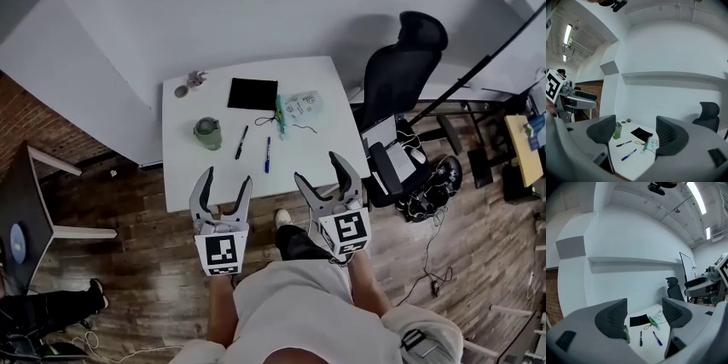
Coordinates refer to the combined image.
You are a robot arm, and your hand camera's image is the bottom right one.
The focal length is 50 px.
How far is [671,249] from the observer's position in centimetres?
112.4

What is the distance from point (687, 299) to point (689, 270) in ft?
2.57

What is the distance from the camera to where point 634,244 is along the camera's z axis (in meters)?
0.71

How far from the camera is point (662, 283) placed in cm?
96.5

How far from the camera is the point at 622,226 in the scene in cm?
70.3

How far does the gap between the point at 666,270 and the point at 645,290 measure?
67.5 centimetres

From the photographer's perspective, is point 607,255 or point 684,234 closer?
point 607,255

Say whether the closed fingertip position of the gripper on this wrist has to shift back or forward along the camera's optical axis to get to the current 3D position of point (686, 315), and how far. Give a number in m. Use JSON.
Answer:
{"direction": "back", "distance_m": 0.077}

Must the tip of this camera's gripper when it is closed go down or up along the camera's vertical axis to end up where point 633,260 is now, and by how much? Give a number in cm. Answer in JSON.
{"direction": "up", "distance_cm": 23.3}

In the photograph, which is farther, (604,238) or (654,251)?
(654,251)

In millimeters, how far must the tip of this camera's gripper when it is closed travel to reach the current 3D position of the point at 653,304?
896

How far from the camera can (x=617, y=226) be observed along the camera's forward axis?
0.67 metres

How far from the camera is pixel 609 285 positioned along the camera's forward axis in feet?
2.14

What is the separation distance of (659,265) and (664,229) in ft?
4.39

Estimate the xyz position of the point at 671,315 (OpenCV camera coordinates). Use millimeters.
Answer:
(46, 61, 54)

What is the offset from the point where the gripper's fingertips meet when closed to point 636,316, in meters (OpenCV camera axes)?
(-0.050, 0.457, 0.431)

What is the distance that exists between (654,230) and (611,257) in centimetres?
115.8

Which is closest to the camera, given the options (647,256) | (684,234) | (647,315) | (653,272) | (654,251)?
(647,315)

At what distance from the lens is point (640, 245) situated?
747mm

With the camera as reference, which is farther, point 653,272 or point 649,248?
point 653,272

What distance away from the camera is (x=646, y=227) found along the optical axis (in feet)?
3.04

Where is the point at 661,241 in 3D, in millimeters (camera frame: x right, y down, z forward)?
(521, -696, 1006)

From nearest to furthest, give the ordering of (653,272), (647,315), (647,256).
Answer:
1. (647,315)
2. (647,256)
3. (653,272)

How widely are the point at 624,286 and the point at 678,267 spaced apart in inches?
61.87

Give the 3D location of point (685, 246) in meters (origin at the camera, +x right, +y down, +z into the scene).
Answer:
(2.344, -1.325, 1.861)

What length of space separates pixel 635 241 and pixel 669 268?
96.6 centimetres

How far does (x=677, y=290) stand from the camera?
764 millimetres
